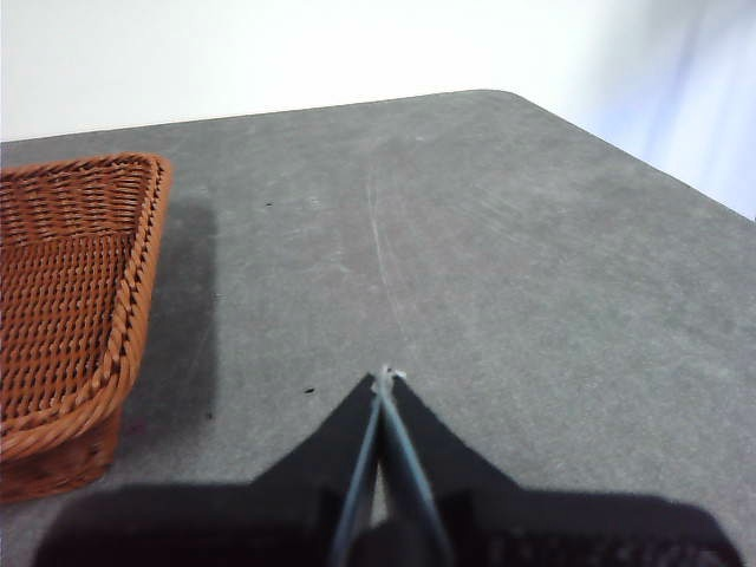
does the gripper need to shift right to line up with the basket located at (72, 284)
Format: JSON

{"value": false}

